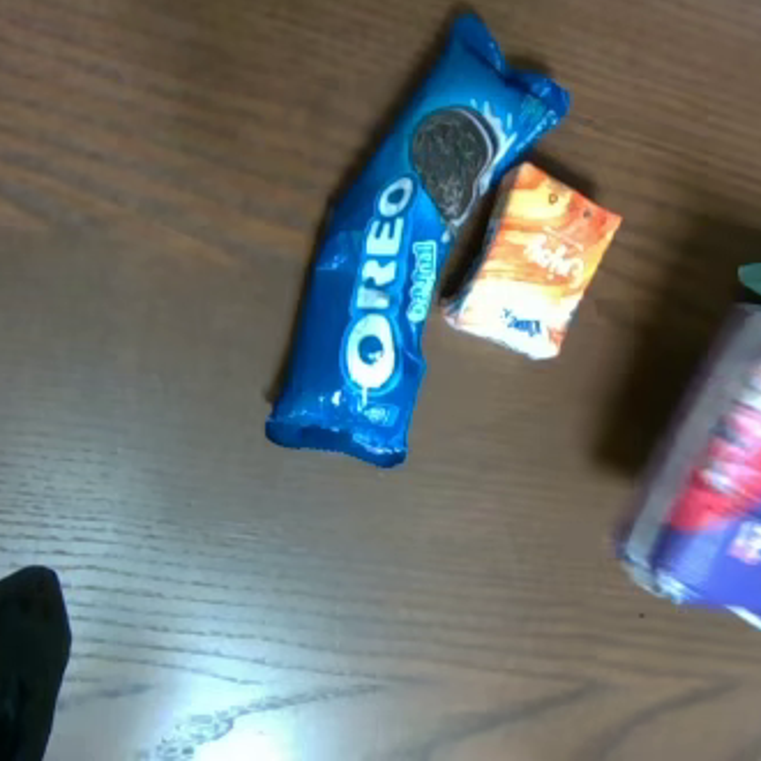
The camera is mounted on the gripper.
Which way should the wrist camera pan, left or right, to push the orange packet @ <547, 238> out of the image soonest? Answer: left
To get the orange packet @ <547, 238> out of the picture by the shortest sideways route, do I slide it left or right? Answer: right
